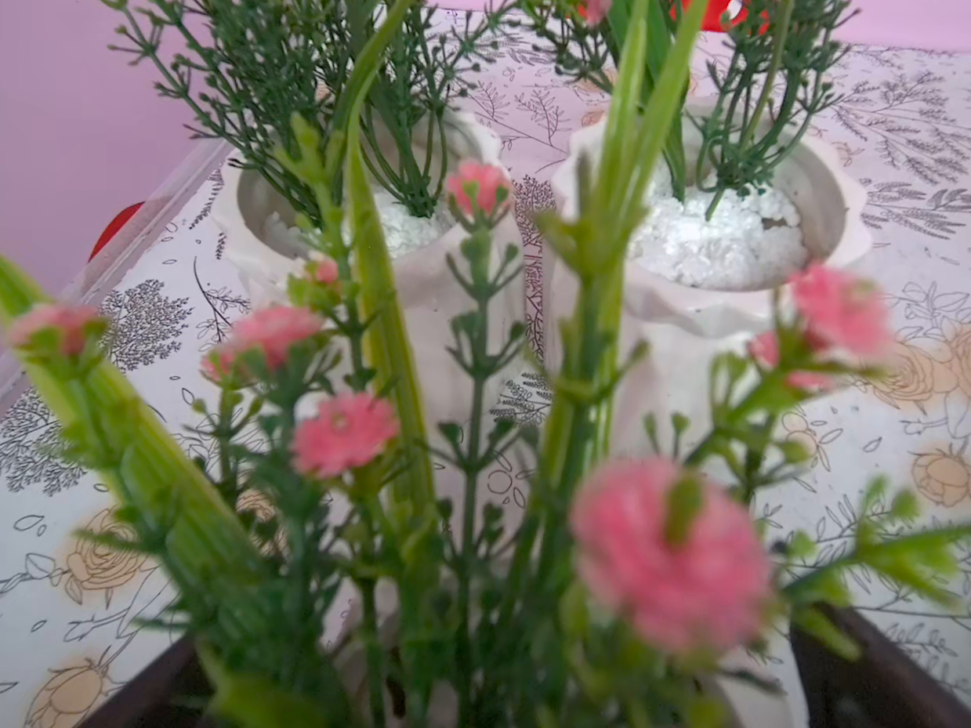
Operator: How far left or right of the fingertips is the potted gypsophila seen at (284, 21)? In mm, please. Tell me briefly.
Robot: Close to 60 millimeters left.
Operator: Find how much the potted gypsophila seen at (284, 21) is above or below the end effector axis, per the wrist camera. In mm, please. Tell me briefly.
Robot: Jog 87 millimeters up.
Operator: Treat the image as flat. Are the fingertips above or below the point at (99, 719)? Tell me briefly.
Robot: In the image, the fingertips are above the point at (99, 719).
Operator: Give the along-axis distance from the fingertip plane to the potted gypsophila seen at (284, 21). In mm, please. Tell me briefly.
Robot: Roughly 76 millimeters.
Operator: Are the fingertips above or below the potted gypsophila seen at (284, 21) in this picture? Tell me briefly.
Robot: The fingertips appear below the potted gypsophila seen at (284, 21) in the picture.
